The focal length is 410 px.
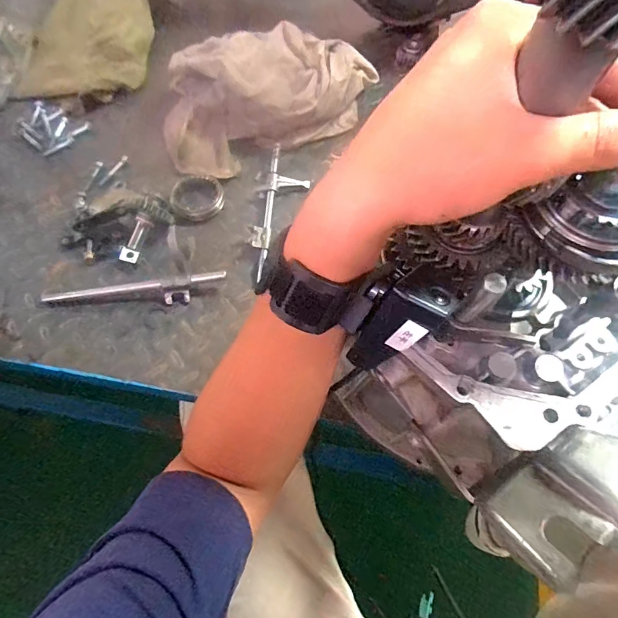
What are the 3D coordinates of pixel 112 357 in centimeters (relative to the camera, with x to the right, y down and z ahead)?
(-22.3, 5.5, 46.6)

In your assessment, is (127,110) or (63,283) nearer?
(63,283)

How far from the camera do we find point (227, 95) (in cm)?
54.5

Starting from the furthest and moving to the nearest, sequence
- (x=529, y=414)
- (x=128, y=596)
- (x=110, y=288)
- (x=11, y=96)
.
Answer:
(x=11, y=96), (x=110, y=288), (x=529, y=414), (x=128, y=596)

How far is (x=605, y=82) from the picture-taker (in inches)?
7.13

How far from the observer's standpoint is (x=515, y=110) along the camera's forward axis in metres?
0.154

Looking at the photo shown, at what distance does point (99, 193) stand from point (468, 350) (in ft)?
1.646

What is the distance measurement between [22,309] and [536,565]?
551 millimetres

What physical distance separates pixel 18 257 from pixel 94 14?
0.400 metres

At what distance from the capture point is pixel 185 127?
57.2 cm

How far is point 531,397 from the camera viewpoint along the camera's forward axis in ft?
0.871

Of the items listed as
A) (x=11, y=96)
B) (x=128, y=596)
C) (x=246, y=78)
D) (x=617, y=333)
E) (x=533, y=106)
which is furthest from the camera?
(x=11, y=96)

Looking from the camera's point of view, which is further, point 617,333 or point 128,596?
point 617,333

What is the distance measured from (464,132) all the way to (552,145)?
0.111ft

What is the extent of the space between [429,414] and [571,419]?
0.294 ft

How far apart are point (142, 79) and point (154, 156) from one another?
0.521 ft

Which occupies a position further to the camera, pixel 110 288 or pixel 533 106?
pixel 110 288

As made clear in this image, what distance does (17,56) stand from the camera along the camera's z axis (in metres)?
0.606

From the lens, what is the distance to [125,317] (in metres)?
0.484

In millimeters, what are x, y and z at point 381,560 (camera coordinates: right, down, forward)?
(89, 310, 506)

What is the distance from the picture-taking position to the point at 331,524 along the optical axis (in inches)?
20.58

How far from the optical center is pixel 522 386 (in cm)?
28.3

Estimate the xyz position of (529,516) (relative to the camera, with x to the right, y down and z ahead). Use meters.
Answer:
(0.137, 0.129, 0.256)
